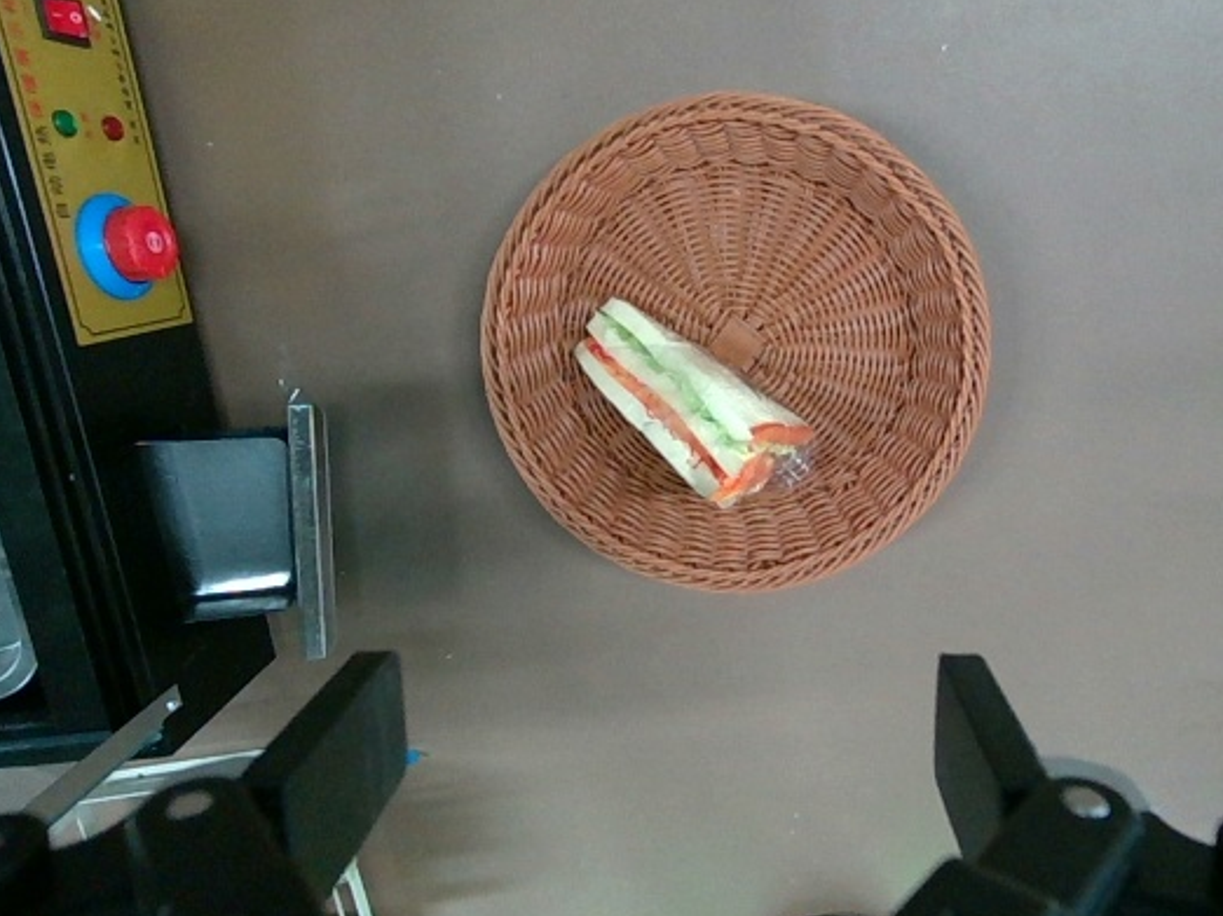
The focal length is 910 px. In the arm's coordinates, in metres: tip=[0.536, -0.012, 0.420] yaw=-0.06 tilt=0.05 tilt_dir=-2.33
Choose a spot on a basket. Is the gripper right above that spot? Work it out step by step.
Basket: pixel (868, 261)
Going straight down, the gripper lands at: (739, 331)
Gap right in the image ≈ 0.078 m
Gap up in the image ≈ 0.042 m
Image right, in the arm's axes = (cos(yaw), sin(yaw)) = (cos(-0.06), sin(-0.06)) = (0.998, -0.060)
Image up, in the arm's axes = (-sin(yaw), cos(yaw)) = (0.060, 0.998)
Move = gap right × image right + gap up × image up = 0.078 × (0.998, -0.060) + 0.042 × (0.060, 0.998) = (0.080, 0.037) m
Goal = tip + move = (0.536, -0.012) + (0.080, 0.037) = (0.616, 0.025) m
Length of the move = √(0.080² + 0.037²) = 0.088 m
Lined up (within 0.02 m)? 0.088 ≥ 0.02, so no
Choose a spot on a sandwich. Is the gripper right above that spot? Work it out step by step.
Sandwich: pixel (694, 408)
Going straight down, the gripper lands at: (739, 331)
Gap right in the image ≈ -0.022 m
Gap up in the image ≈ -0.029 m
Image right, in the arm's axes = (cos(yaw), sin(yaw)) = (cos(-0.06), sin(-0.06)) = (0.998, -0.060)
Image up, in the arm's axes = (-sin(yaw), cos(yaw)) = (0.060, 0.998)
Move = gap right × image right + gap up × image up = -0.022 × (0.998, -0.060) + (-0.029) × (0.060, 0.998) = (-0.024, -0.028) m
Goal = tip + move = (0.536, -0.012) + (-0.024, -0.028) = (0.512, -0.040) m
Length of the move = √((-0.024)² + (-0.028)²) = 0.037 m
Lined up (within 0.02 m)? 0.037 ≥ 0.02, so no
